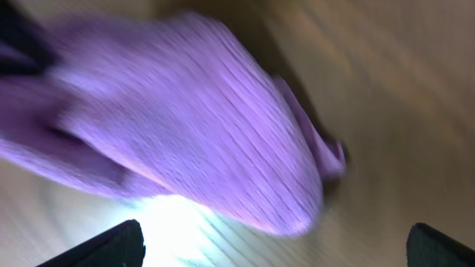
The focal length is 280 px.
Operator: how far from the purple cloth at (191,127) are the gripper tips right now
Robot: 11.4 centimetres
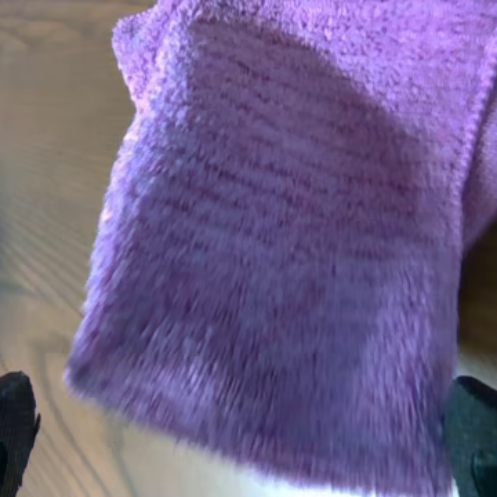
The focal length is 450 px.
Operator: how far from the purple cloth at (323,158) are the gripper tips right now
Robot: 7.2 centimetres
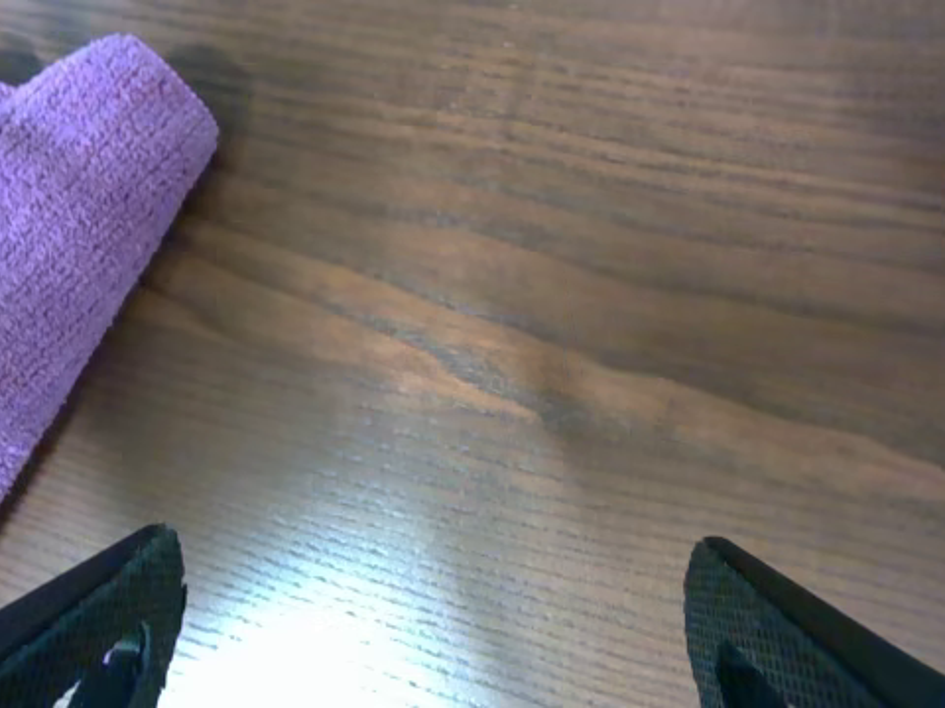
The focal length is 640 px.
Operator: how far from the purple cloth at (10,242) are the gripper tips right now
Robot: 17.4 centimetres
